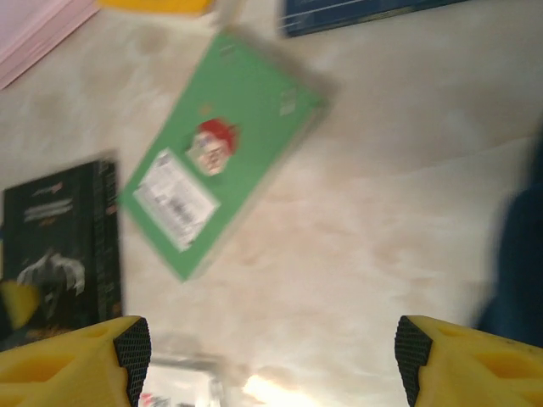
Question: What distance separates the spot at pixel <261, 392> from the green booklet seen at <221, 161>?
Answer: 0.147 m

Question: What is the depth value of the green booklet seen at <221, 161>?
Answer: 0.215 m

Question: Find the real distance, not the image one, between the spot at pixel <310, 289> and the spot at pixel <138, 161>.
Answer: 0.172 m

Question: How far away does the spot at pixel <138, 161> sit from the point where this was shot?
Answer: 0.269 m

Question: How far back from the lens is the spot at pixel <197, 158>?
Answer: 0.224 m

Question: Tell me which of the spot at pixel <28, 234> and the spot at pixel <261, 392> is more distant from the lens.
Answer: the spot at pixel <28, 234>

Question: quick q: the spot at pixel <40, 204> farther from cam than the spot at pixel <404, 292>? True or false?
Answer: true

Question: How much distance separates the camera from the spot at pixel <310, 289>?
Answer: 0.198 m

